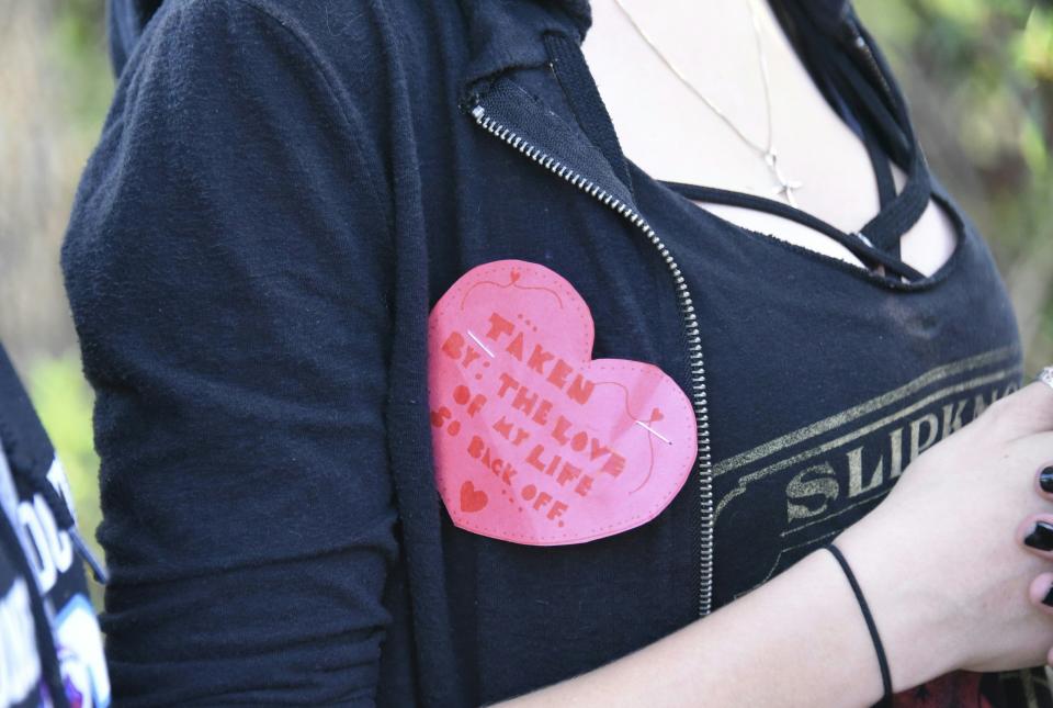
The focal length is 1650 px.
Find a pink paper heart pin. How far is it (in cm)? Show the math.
Pixel: (546, 414)
Edges: (445, 293), (636, 526)
Size in pixels = sqrt((636 - 445)^2 + (526 - 293)^2) = 301 px
Real size: about 10.3 cm
Depth = focal length * real size / size in pixels = 1650 * 10.3 / 301 = 56.5 cm
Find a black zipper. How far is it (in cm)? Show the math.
Pixel: (687, 328)
Edges: (476, 104), (709, 609)
Size in pixels = sqrt((709 - 476)^2 + (609 - 104)^2) = 556 px
Real size: about 19.3 cm
Depth = focal length * real size / size in pixels = 1650 * 19.3 / 556 = 57.3 cm
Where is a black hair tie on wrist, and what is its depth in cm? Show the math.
Pixel: (870, 625)
Edges: (830, 543), (890, 706)
Size in pixels = sqrt((890 - 830)^2 + (706 - 543)^2) = 174 px
Real size: about 5.9 cm
Depth = focal length * real size / size in pixels = 1650 * 5.9 / 174 = 55.9 cm
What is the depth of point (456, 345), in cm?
56.5
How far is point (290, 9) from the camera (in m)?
0.53
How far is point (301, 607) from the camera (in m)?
0.53
